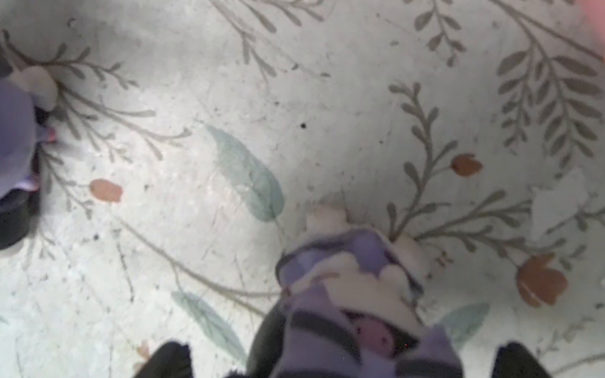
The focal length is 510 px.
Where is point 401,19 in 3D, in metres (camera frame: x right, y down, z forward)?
(0.022, -0.035, 0.106)

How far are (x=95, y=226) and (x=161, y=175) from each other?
22 mm

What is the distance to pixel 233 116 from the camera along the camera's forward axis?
0.119m

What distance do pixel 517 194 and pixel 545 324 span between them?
32mm

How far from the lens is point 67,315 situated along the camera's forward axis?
144 mm

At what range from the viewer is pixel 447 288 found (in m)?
0.127

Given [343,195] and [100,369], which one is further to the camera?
[100,369]

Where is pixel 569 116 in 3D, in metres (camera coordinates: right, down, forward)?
(0.060, -0.015, 0.108)

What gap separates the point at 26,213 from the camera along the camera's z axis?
12.8 cm

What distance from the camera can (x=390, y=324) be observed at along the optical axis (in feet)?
0.294

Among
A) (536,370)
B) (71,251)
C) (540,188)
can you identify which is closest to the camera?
(536,370)

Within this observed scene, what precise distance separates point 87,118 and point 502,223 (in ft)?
0.329

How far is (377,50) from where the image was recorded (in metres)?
0.109

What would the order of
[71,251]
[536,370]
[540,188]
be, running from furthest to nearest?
[71,251] > [540,188] > [536,370]

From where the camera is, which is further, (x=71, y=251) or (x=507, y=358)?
(x=71, y=251)

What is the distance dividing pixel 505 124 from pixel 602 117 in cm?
2.1

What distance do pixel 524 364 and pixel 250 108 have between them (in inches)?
2.85

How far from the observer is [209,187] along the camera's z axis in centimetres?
12.6

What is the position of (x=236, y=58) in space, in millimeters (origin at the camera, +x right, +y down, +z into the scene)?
(-15, -28, 114)

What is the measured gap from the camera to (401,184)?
11.9 centimetres

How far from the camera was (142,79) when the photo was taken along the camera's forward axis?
11.9 centimetres

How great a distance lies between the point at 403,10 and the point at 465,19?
14 mm

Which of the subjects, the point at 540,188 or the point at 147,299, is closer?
the point at 540,188
